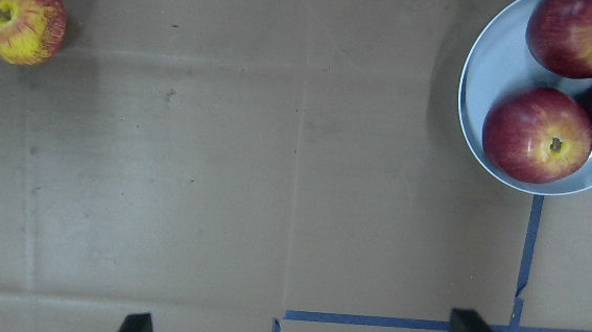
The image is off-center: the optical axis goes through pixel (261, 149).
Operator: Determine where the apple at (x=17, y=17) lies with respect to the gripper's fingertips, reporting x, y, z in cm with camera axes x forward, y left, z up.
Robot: (20.7, 19.8, 15.9)
